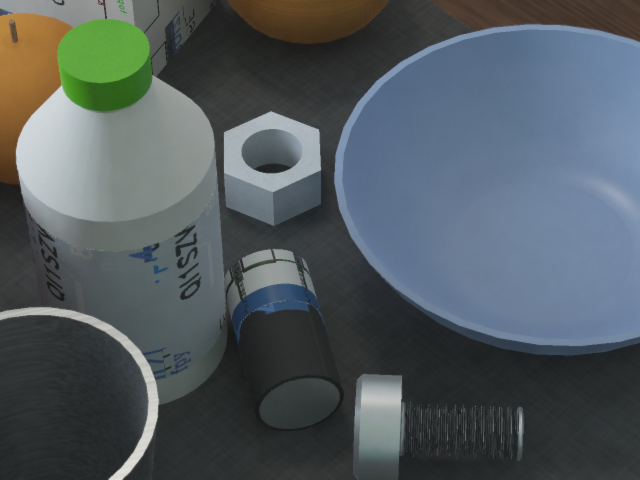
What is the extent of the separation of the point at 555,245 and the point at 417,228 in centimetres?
5.5

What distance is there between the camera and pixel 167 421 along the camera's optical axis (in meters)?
0.73

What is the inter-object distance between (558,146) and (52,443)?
0.25 metres

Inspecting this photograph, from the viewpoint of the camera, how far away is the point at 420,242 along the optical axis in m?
0.78

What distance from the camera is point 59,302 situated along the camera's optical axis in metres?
0.70

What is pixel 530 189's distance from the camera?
0.80m

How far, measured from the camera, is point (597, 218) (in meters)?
0.79

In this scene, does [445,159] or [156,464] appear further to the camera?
[445,159]

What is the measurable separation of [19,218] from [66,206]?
0.473 ft

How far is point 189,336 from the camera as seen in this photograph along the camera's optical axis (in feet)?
2.36

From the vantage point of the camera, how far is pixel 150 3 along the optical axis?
2.691ft

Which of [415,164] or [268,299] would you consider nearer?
[268,299]

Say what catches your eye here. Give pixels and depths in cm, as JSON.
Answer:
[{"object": "nut", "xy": [272, 148], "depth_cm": 81.1}, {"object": "bowl", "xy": [505, 186], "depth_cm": 80.3}]

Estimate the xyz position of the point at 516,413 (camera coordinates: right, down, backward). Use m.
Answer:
(0.070, 0.062, -0.707)

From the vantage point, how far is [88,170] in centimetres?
65.5

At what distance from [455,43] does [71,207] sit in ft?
0.68

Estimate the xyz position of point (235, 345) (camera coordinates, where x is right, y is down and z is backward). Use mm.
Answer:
(-32, 40, -756)

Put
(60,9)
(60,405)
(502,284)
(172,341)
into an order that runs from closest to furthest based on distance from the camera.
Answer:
(60,405), (172,341), (502,284), (60,9)
